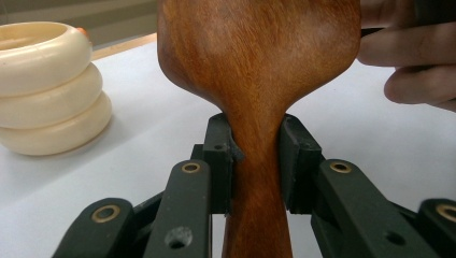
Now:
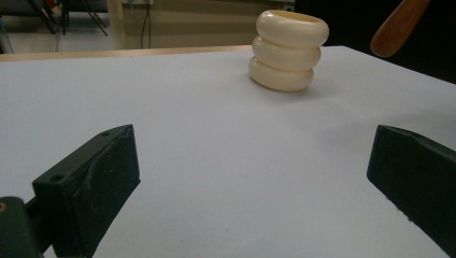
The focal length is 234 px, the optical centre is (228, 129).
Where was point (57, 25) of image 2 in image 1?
out of view
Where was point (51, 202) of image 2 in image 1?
on the gripper
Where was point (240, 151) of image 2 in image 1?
out of view
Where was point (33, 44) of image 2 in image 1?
out of view
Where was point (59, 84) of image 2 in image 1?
out of view
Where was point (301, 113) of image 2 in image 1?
[61, 199]
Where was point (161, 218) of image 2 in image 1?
out of view
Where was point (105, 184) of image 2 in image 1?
on the gripper
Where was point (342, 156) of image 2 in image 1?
out of view
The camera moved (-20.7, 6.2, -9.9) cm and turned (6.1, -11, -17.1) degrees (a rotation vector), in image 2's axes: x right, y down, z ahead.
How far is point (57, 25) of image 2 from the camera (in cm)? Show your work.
Same point in image 1: out of view, so can't triangulate
Depth by eye ≈ 296.1 cm
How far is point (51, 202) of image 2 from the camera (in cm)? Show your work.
Same point in image 1: it moves with the camera, so can't triangulate
Depth by eye ≈ 5.4 cm
